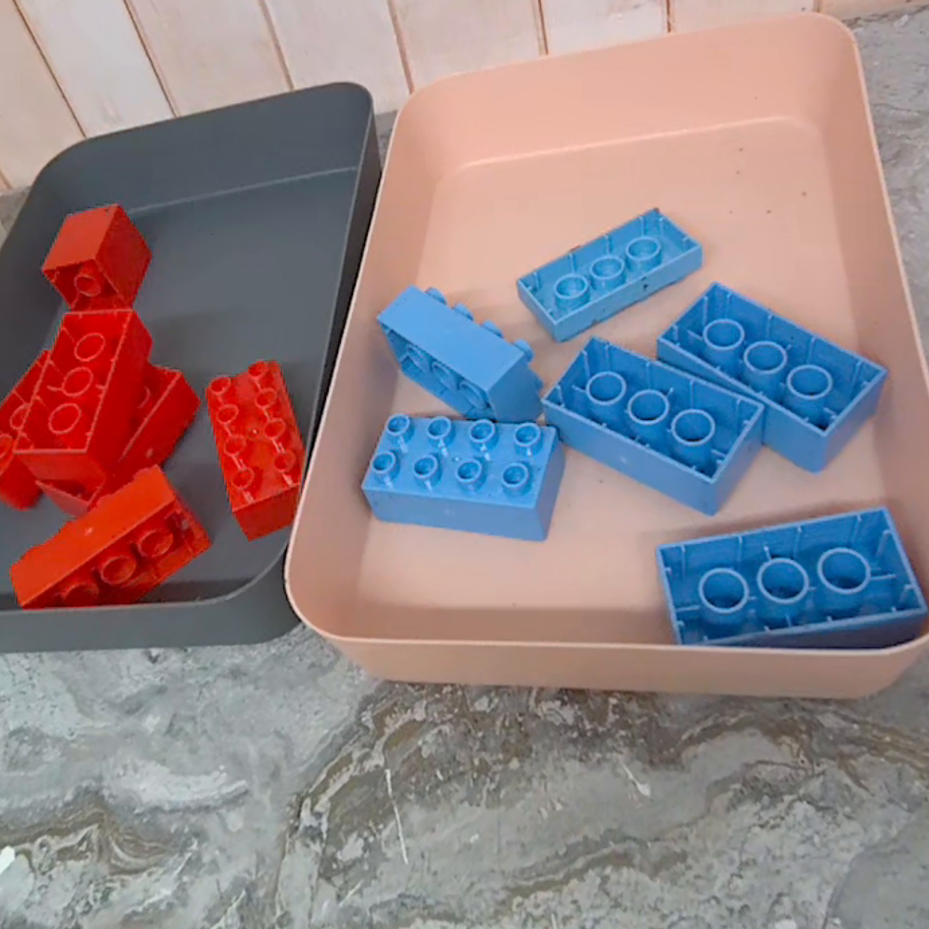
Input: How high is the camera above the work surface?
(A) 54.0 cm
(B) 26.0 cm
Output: (B)
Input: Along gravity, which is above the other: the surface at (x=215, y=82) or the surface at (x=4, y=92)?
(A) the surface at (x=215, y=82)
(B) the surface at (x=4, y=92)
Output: (B)
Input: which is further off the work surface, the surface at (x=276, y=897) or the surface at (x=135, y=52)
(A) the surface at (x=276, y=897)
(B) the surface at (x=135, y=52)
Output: (B)
